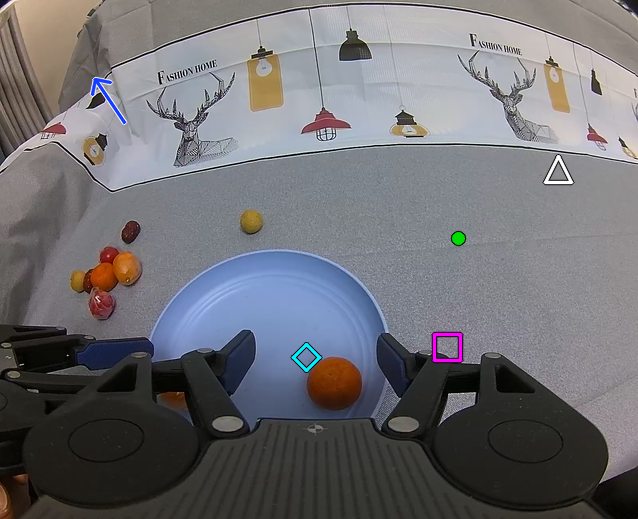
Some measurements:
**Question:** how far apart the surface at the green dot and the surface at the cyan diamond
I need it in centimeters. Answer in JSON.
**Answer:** {"answer_cm": 20.1}

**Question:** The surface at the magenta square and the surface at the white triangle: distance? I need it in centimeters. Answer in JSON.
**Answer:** {"answer_cm": 39.9}

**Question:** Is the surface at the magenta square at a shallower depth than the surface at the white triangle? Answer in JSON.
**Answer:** {"answer": true}

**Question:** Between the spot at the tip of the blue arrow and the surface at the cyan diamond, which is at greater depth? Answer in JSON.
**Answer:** {"answer": "spot at the tip of the blue arrow"}

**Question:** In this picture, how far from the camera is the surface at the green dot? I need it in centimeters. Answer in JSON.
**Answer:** {"answer_cm": 29.5}

